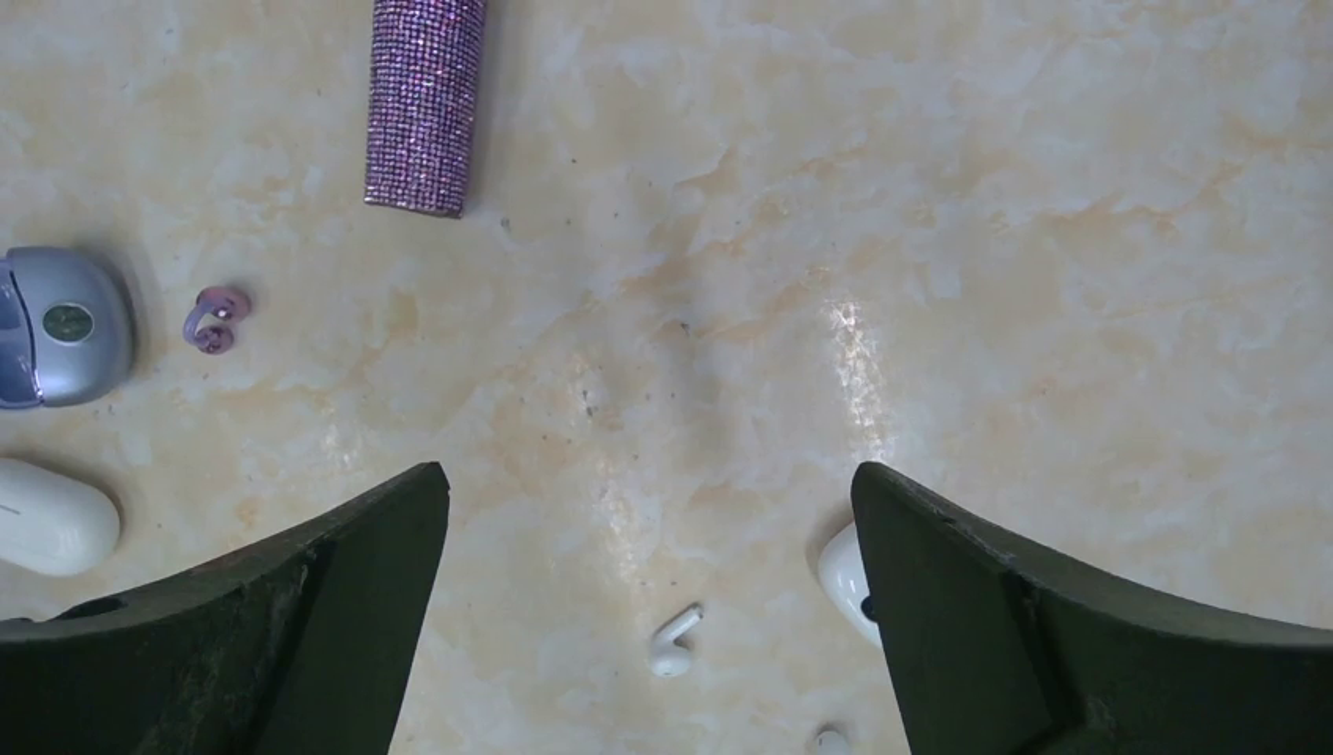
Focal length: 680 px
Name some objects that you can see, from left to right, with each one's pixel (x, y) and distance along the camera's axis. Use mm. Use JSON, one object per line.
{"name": "purple earbud", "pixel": [228, 305], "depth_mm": 275}
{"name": "purple glitter box", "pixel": [426, 54], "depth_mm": 242}
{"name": "white earbud", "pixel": [667, 658], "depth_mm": 291}

